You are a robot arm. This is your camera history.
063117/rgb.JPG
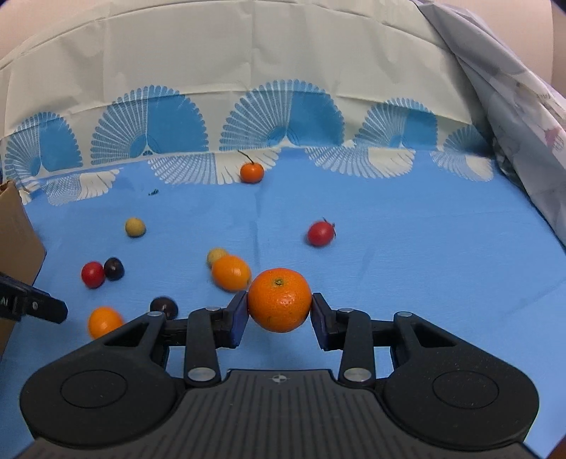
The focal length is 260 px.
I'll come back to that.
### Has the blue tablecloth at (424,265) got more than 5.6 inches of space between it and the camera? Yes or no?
Yes

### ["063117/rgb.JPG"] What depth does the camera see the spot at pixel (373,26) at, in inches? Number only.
17.3

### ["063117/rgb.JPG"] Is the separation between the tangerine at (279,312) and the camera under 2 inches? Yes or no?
No

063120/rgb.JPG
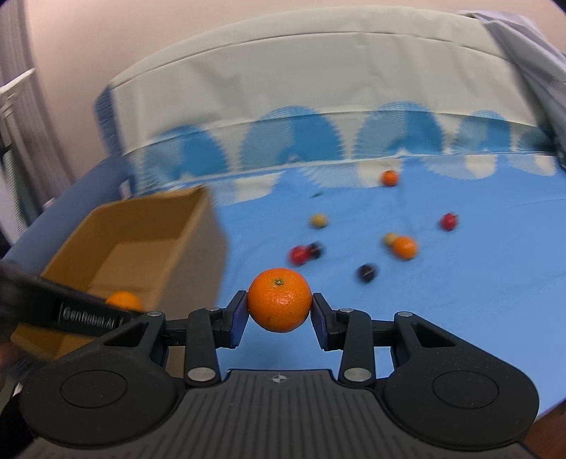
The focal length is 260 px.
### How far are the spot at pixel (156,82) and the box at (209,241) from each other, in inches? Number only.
20.2

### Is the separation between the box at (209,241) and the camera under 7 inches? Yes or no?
No

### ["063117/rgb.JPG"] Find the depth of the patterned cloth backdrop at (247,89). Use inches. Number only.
18.6

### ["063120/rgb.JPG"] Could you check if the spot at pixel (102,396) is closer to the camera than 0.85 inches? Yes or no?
No

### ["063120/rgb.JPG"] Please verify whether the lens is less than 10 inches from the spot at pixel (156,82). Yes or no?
No

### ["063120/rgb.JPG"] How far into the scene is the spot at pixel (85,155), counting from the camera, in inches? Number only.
34.3

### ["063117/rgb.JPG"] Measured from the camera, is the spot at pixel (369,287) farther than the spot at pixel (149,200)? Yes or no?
No

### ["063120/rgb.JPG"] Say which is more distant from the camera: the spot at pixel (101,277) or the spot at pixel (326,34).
spot at pixel (326,34)

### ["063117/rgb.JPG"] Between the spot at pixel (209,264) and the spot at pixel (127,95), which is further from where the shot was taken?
spot at pixel (127,95)

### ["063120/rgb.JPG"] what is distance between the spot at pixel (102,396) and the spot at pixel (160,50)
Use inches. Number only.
31.7

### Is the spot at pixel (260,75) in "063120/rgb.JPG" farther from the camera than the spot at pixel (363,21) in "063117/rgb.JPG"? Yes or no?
Yes

